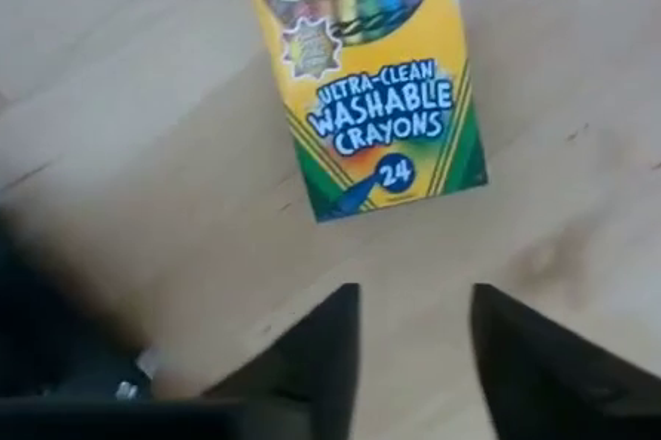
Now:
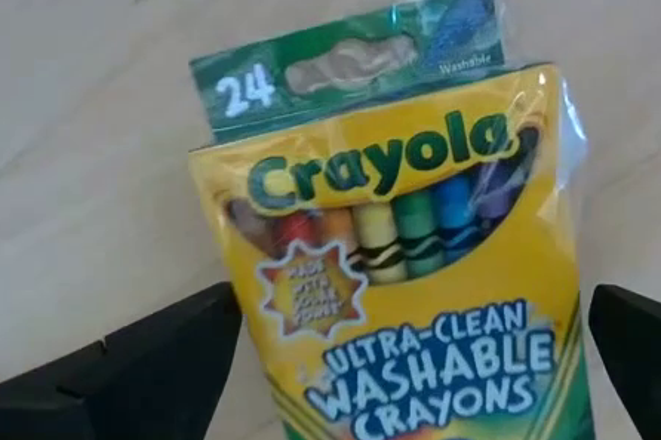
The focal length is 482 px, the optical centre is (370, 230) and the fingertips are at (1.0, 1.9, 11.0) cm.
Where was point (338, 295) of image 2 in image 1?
[325, 52]
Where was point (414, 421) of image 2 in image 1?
[370, 139]
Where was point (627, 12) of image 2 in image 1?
out of view
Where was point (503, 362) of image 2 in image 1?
[422, 100]
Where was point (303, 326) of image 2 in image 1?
[305, 71]
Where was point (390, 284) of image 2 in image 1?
[354, 45]
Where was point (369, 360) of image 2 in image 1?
[343, 95]
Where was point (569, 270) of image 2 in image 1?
[460, 40]
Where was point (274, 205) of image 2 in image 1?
out of view
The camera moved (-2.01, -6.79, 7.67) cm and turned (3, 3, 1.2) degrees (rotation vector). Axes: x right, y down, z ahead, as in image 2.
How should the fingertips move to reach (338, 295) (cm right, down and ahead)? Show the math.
Same point in image 1: (325, 52)
Lens distortion: small
Without the rotation = (325, 52) rotated by (-3, -3, -1.2) degrees = (297, 80)
Shift in y = 80 - 295 = -215 px
Pixels from centre = 80 - 230 = -150 px
Depth = (focal length * move down - pixels from centre * move ahead) / shift = (482 * (-6.79) - (-150) * 7.67) / (-215) = (-3272.78 - (-1150.5)) / (-215) = -2122.28 / (-215) = 9.9 cm
Right of the camera = (x - centre x) * depth / focal length = (338 - 370) * 9.9 / 482 = -0.7 cm
Down from the camera = (y - centre y) * depth / focal length = (295 - 230) * 9.9 / 482 = 1.3 cm
From the fingertips = (right, down, depth) - fingertips = (-0.7, 1.3, 9.9) - (1.0, 1.9, 11.0) = (-1.7, -0.6, -1.1) cm
Between the fingers? yes
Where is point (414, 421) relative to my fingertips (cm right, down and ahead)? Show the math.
Same point in image 1: (370, 139)
Lens distortion: small
Without the rotation = (370, 139) rotated by (-3, -3, -1.2) degrees = (343, 165)
Shift in y = 165 - 421 = -256 px
Pixels from centre = 165 - 230 = -65 px
Depth = (focal length * move down - pixels from centre * move ahead) / shift = (482 * (-6.79) - (-65) * 7.67) / (-256) = (-3272.78 - (-498.55)) / (-256) = -2774.23 / (-256) = 10.8 cm
Right of the camera = (x - centre x) * depth / focal length = (414 - 370) * 10.8 / 482 = 1.0 cm
Down from the camera = (y - centre y) * depth / focal length = (421 - 230) * 10.8 / 482 = 4.3 cm
From the fingertips = (right, down, depth) - fingertips = (1.0, 4.3, 10.8) - (1.0, 1.9, 11.0) = (0.0, 2.4, -0.2) cm
Between the fingers? no
